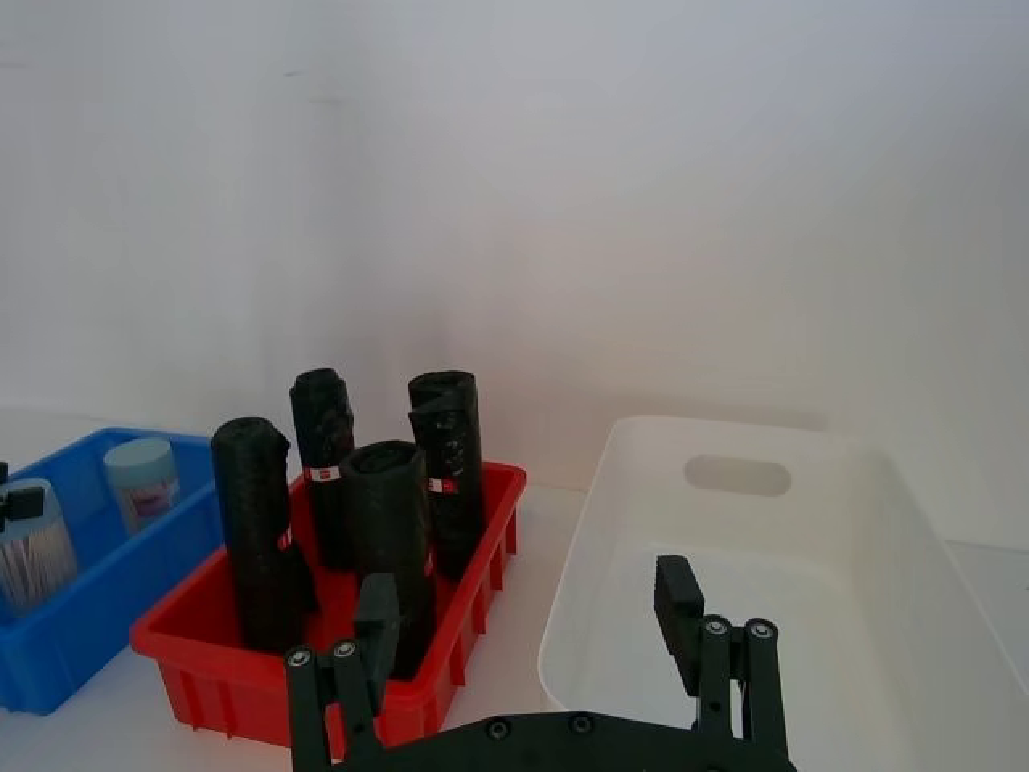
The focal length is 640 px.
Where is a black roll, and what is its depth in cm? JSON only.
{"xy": [383, 473], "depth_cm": 32.6}
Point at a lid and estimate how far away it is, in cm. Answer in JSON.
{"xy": [140, 462], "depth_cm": 50.3}
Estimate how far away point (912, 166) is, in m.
0.44
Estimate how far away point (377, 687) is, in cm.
13.4
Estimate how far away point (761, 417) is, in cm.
53.7
